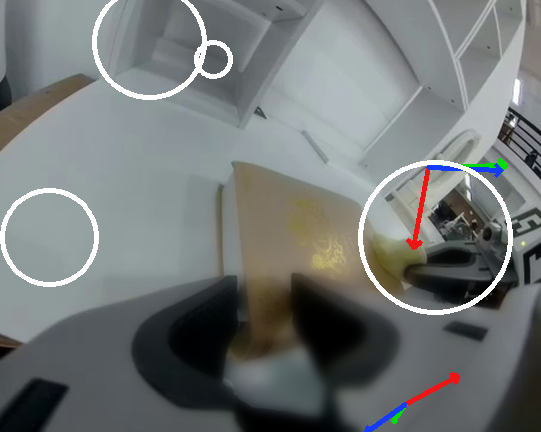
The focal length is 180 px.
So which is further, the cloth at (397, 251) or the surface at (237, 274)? The cloth at (397, 251)
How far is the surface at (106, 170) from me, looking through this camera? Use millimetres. 129 millimeters
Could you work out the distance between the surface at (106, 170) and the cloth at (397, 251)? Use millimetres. 325 millimeters
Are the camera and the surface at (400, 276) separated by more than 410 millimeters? No
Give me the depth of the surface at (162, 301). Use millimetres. 67 millimeters
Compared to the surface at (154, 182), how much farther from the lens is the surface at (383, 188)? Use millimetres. 592 millimeters
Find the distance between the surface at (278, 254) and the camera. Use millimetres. 128 millimeters
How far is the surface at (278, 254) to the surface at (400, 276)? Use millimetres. 181 millimeters
